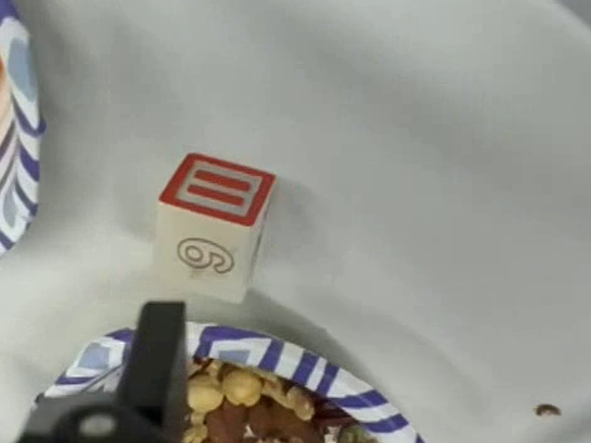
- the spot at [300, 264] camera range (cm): 30.4
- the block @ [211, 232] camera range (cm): 26.7
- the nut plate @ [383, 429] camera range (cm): 28.6
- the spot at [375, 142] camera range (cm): 27.3
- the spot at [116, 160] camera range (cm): 29.8
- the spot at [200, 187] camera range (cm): 27.5
